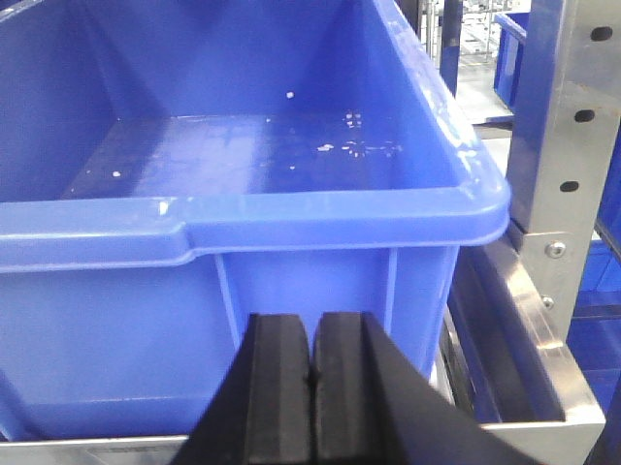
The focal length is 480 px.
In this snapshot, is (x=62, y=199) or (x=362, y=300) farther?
(x=62, y=199)

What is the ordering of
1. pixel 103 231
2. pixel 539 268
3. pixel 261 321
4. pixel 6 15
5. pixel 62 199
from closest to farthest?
pixel 261 321 < pixel 103 231 < pixel 539 268 < pixel 6 15 < pixel 62 199

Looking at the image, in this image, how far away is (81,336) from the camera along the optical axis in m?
0.218

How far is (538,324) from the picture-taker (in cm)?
28.0

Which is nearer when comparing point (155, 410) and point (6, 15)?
point (155, 410)

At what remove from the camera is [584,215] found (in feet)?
1.080

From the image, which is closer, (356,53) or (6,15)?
(6,15)

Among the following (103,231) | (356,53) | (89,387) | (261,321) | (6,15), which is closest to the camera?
(261,321)

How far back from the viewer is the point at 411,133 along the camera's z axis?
11.18 inches

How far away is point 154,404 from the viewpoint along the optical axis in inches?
9.96

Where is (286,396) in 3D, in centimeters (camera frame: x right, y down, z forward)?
(-0.4, 3.2, 8.4)

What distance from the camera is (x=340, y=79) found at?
0.615 metres

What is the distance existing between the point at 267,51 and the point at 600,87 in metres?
0.405

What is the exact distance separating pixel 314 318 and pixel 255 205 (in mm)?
68

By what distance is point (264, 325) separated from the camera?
4.24 inches

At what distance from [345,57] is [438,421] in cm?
56.7

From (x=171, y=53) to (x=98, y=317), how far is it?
47.3cm

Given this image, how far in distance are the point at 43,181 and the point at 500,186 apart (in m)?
0.431

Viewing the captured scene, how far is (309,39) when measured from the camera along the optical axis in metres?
0.589

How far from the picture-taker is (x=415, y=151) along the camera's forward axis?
10.83 inches

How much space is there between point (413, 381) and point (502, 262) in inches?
11.63

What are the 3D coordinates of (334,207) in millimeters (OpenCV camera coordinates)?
(9, -3, 173)

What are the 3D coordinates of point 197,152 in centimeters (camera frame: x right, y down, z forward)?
(-13.2, -7.3, 56.5)
